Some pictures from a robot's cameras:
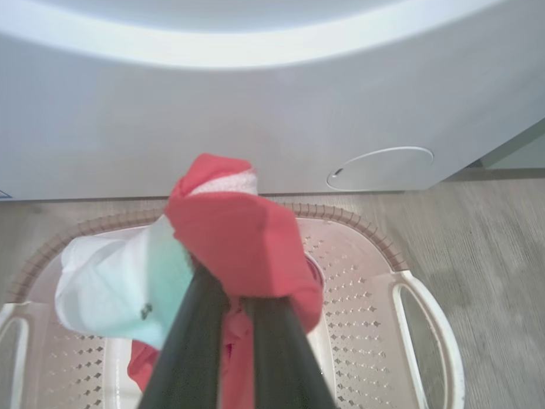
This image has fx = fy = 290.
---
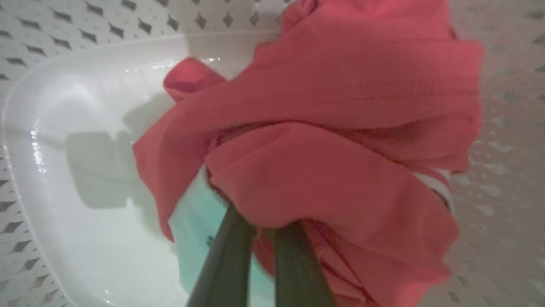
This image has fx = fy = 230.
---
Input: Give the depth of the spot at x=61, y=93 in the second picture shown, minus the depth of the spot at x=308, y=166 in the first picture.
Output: -0.168 metres.
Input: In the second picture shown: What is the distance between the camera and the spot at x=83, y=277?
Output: 0.156 metres.
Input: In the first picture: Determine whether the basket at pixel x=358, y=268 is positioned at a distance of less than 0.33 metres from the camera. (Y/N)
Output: Y.
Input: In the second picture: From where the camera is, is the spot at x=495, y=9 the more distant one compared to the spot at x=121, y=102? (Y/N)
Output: Y.
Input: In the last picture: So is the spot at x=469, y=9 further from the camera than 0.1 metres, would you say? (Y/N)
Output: Y.
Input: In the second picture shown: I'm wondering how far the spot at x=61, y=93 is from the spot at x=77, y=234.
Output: 0.096 metres.
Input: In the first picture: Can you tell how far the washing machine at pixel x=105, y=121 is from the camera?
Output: 0.192 metres.
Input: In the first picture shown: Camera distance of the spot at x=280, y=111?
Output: 0.206 metres.
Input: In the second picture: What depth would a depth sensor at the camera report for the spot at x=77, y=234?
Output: 0.149 metres.
